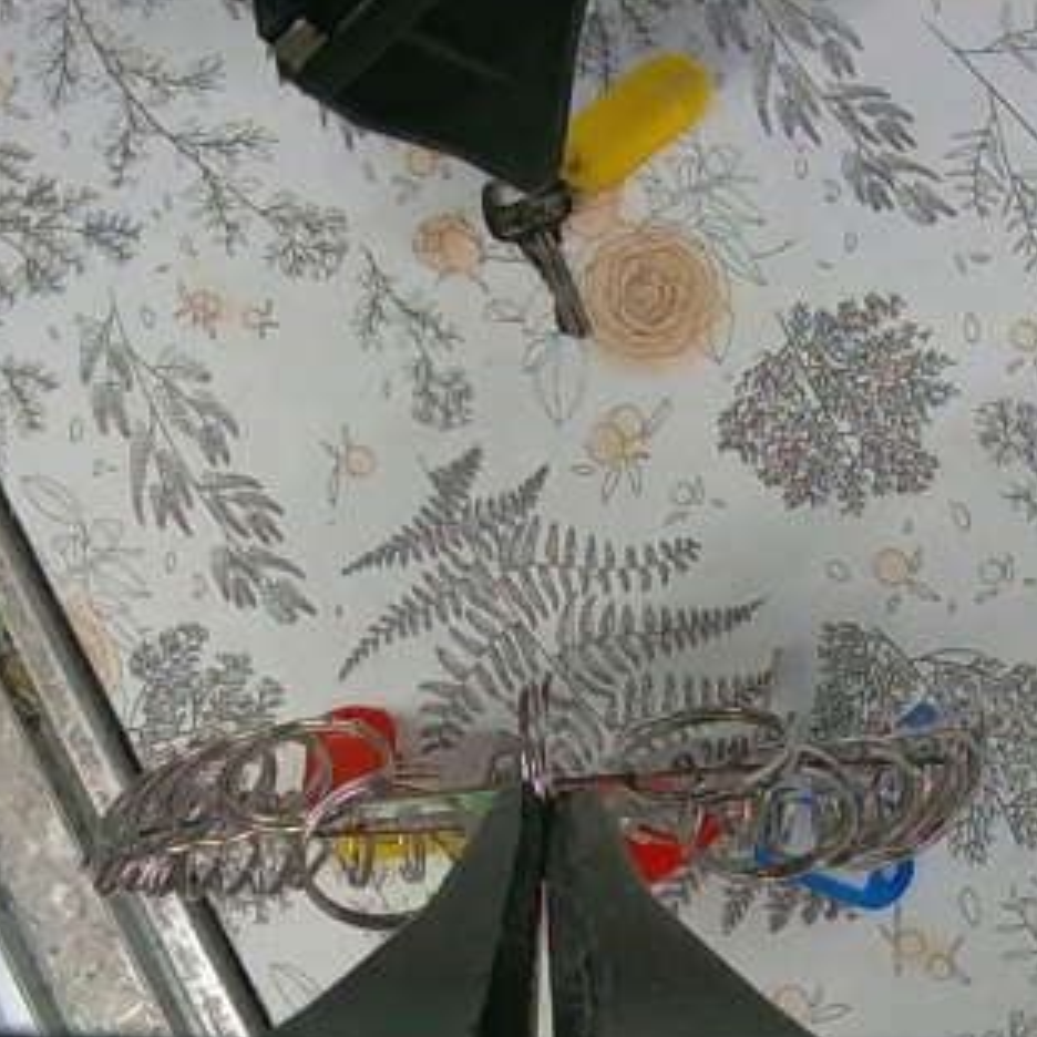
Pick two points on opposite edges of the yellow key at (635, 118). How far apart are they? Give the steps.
Physical size ≈ 4.7 cm
Endpoints: (567, 176), (699, 65)
Apparent size = sqrt((699 - 567)^2 + (176 - 65)^2) = 172 px
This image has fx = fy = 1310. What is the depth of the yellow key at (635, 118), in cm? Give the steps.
Depth = focal length * physical size / apparent size = 1310 * 4.7 / 172 = 35.8 cm
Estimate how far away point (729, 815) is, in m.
0.324
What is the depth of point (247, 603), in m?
0.349
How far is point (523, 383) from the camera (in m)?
0.352
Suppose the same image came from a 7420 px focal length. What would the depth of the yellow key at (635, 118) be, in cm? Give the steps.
Depth = focal length * physical size / apparent size = 7420 * 4.7 / 172 = 202.8 cm
